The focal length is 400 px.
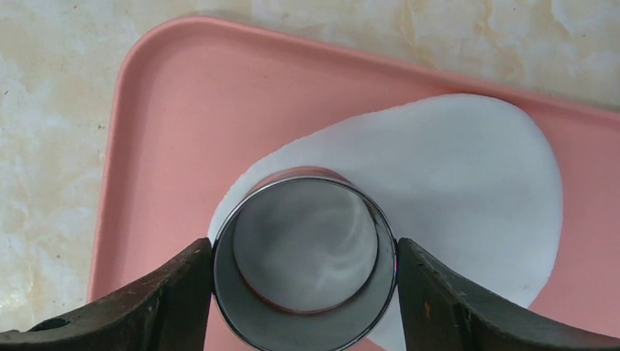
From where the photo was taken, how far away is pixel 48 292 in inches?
7.11

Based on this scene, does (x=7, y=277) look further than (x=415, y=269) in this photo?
Yes

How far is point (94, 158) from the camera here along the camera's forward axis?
174 mm

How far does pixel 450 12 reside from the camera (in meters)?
0.17

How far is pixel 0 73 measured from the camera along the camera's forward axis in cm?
17.0

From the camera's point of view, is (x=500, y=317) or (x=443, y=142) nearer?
(x=500, y=317)

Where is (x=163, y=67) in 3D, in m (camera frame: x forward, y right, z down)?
(0.167, -0.060, -0.045)

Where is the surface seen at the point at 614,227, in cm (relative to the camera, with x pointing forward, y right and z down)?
(18.0, 14.3, 2.4)

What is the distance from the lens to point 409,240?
13.6 cm

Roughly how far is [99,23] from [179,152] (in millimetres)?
62

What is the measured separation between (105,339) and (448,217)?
0.14 metres

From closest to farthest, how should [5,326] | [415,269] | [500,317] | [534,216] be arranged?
[500,317], [415,269], [534,216], [5,326]

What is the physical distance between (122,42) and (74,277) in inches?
4.20

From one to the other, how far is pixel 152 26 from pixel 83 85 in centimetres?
3.9

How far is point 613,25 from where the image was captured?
0.17 m

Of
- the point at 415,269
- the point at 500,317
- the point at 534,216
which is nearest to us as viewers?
the point at 500,317

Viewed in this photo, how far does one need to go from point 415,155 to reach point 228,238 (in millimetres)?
86

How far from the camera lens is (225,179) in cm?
17.4

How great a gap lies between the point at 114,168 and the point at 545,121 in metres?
0.19

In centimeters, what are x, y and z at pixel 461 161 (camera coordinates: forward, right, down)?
(16.2, 6.2, -0.6)

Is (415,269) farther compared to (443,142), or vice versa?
(443,142)

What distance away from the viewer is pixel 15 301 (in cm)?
18.1

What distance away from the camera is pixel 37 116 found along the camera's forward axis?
6.76 inches
